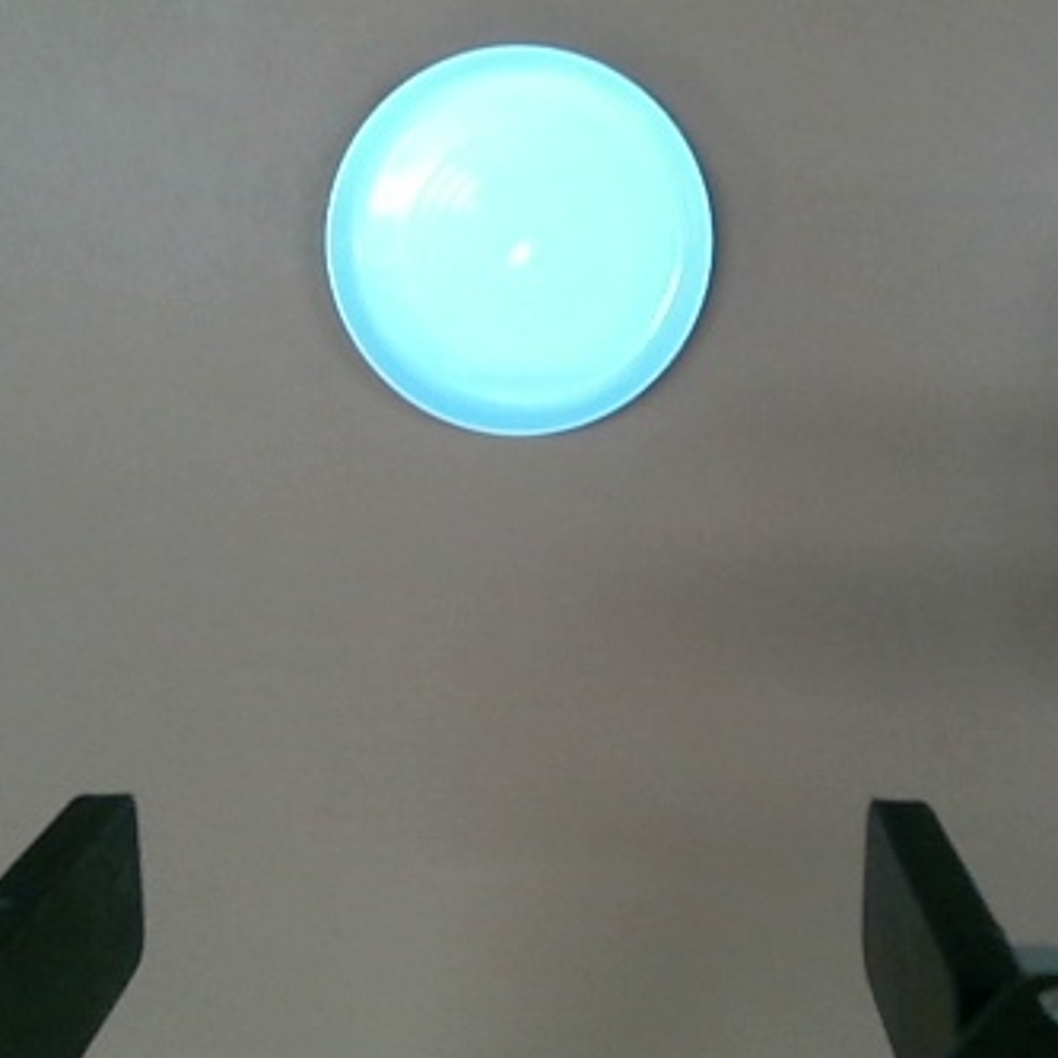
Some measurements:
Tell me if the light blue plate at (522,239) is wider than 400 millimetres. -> no
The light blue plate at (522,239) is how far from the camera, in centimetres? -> roughly 60.3 centimetres
